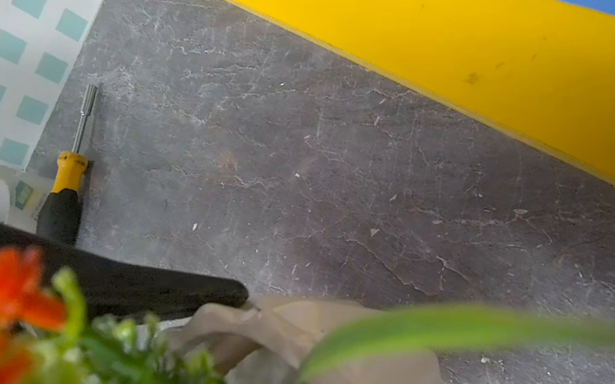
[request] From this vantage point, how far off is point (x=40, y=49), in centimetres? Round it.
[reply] 58 centimetres
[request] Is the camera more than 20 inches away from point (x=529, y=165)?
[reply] no
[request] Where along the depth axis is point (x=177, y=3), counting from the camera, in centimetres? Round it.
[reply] 45 centimetres
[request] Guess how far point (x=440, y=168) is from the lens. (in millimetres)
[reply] 253 millimetres
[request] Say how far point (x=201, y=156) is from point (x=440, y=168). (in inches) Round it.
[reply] 8 inches
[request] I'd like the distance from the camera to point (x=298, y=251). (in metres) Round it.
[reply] 0.30 metres
